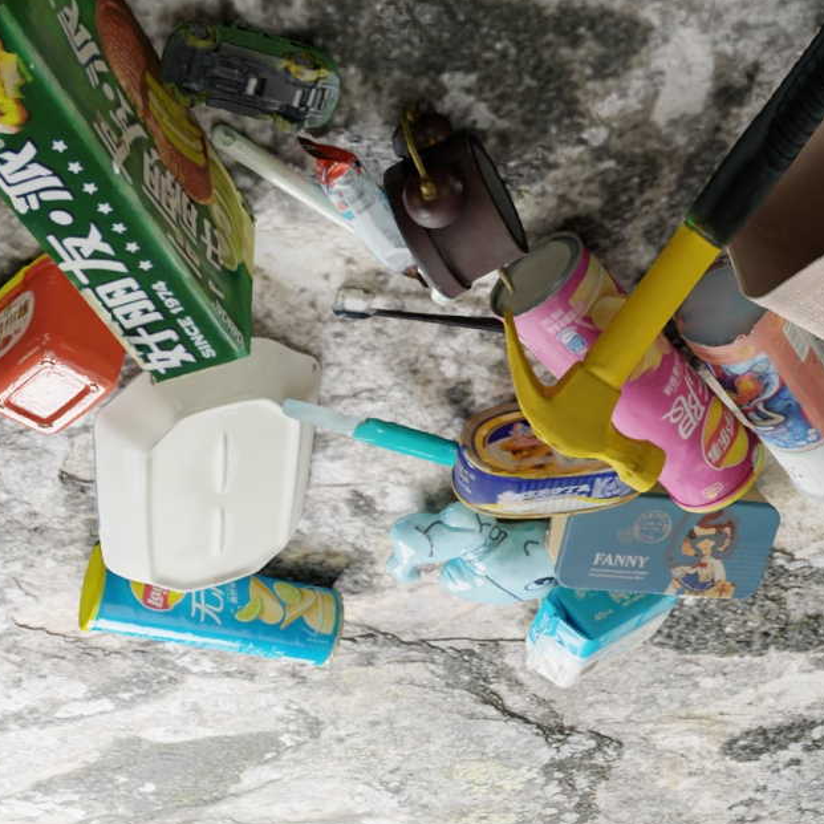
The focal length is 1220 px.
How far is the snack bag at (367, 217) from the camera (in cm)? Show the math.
Edges: (310, 139), (418, 279)
Actual span across the line of sight ≈ 9.9 cm
Span in the image = sqrt((418 - 310)^2 + (279 - 139)^2) = 177 px
Depth = focal length * actual span / span in the image = 1220 * 9.9 / 177 = 68.2 cm
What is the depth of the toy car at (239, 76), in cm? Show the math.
Edges: (163, 47), (338, 100)
Actual span across the line of sight ≈ 9.4 cm
Span in the image = sqrt((338 - 163)^2 + (100 - 47)^2) = 183 px
Depth = focal length * actual span / span in the image = 1220 * 9.4 / 183 = 62.7 cm
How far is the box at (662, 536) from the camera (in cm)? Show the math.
Edges: (546, 542), (772, 542)
Actual span across the line of sight ≈ 17.5 cm
Span in the image = 772 - 546 = 226 px
Depth = focal length * actual span / span in the image = 1220 * 17.5 / 226 = 94.5 cm
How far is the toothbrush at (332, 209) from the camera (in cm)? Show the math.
Edges: (212, 126), (424, 276)
Actual span across the line of sight ≈ 15.3 cm
Span in the image = sqrt((424 - 212)^2 + (276 - 126)^2) = 260 px
Depth = focal length * actual span / span in the image = 1220 * 15.3 / 260 = 71.8 cm
